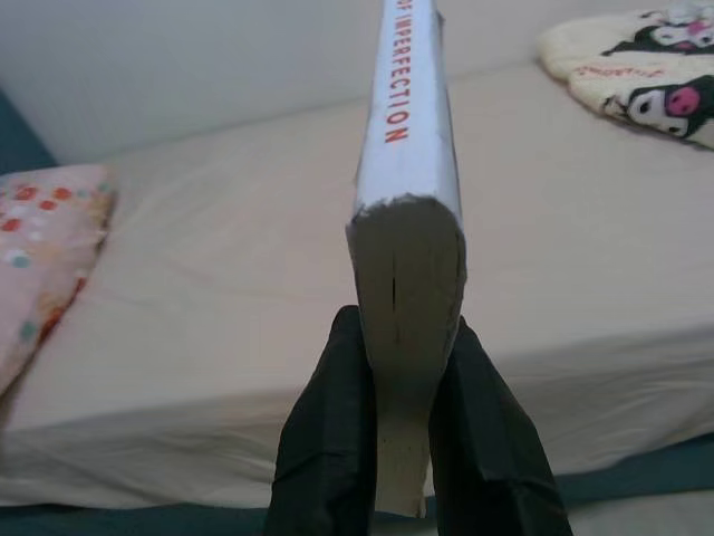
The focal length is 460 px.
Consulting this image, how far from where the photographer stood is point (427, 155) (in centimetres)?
6.4

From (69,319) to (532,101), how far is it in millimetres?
933

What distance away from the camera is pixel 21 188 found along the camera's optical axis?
847 millimetres

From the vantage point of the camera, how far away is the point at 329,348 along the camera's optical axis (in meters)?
0.077

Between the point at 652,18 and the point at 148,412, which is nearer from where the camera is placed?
the point at 148,412

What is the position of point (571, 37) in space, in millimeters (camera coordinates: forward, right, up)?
(970, 453, 491)

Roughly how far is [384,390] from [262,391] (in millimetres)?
493

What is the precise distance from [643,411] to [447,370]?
55.5 cm

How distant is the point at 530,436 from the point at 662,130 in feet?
2.628

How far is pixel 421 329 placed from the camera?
2.65 inches

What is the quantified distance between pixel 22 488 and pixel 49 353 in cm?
19.5

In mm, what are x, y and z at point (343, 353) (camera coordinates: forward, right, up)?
(74, -3, -14)

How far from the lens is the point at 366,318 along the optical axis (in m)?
0.068

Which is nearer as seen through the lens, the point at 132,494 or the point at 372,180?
the point at 372,180

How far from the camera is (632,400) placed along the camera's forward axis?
19.78 inches

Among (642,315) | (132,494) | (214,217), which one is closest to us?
(642,315)

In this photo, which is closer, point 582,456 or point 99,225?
point 582,456

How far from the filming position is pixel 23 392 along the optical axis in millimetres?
633

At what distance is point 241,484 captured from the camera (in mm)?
621

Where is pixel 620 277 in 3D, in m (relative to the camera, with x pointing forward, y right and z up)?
(0.525, 0.302, -0.013)

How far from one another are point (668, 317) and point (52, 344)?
83.2 centimetres

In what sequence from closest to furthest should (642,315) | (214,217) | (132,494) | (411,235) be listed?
1. (411,235)
2. (642,315)
3. (132,494)
4. (214,217)

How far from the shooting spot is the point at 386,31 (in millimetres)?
114
